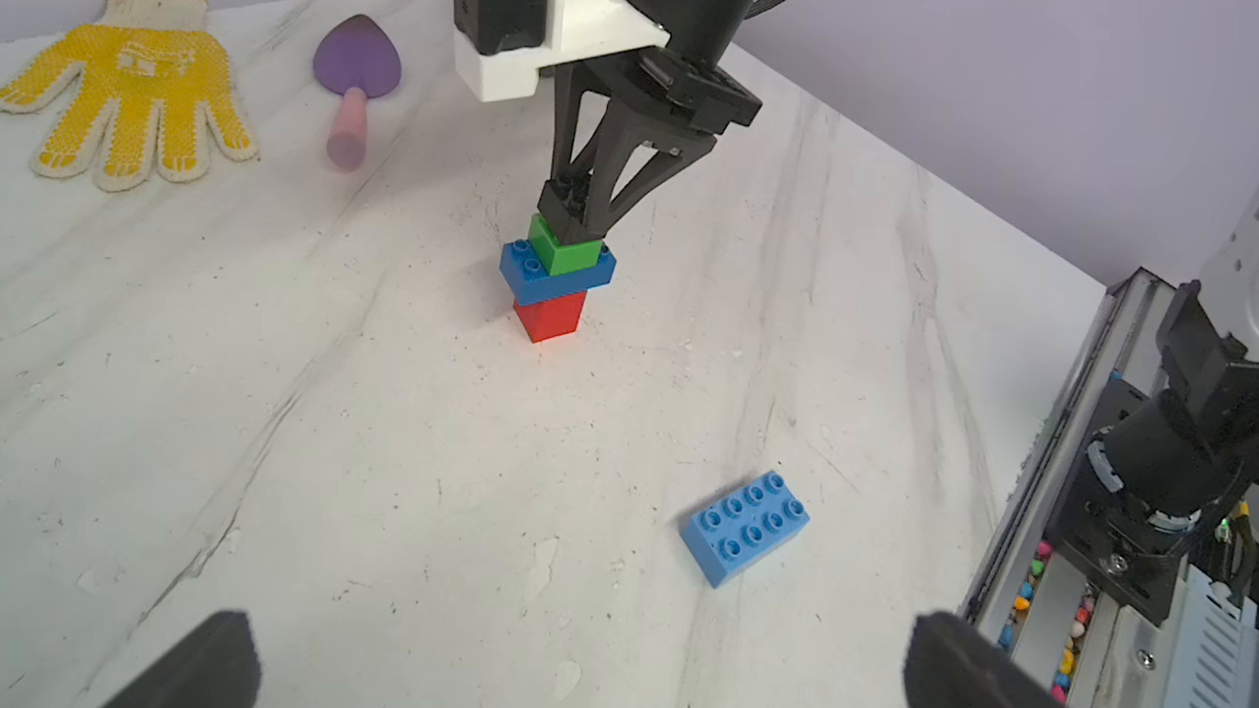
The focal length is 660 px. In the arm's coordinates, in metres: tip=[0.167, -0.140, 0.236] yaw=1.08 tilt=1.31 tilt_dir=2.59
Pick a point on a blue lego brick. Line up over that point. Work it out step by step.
Blue lego brick: pixel (740, 526)
Spot straight below the gripper: below the image
Error right in the image ≈ 0.127 m
Error up in the image ≈ 0.139 m
Image right, in the arm's axes = (cos(yaw), sin(yaw)) = (cos(1.08), sin(1.08)) = (0.471, 0.882)
Image up, in the arm's axes = (-sin(yaw), cos(yaw)) = (-0.882, 0.471)
Move = error right * image right + error up * image up = 0.127 * (0.471, 0.882) + 0.139 * (-0.882, 0.471) = (-0.063, 0.177) m
Target = tip + move = (0.167, -0.140) + (-0.063, 0.177) = (0.104, 0.037) m
Length of the move = sqrt((-0.063)^2 + 0.177^2) = 0.188 m
Lined up before the move (within 0.02 m)? 0.188 >= 0.02, so no
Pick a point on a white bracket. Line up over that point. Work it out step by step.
White bracket: pixel (596, 26)
Spot straight below the gripper: below the image
Error right in the image ≈ 0.004 m
Error up in the image ≈ 0.243 m
Image right, in the arm's axes = (cos(yaw), sin(yaw)) = (cos(1.08), sin(1.08)) = (0.471, 0.882)
Image up, in the arm's axes = (-sin(yaw), cos(yaw)) = (-0.882, 0.471)
Move = error right * image right + error up * image up = 0.004 * (0.471, 0.882) + 0.243 * (-0.882, 0.471) = (-0.212, 0.118) m
Target = tip + move = (0.167, -0.140) + (-0.212, 0.118) = (-0.045, -0.022) m
Length of the move = sqrt((-0.212)^2 + 0.118^2) = 0.243 m
Lined up before the move (within 0.02 m)? 0.243 >= 0.02, so no
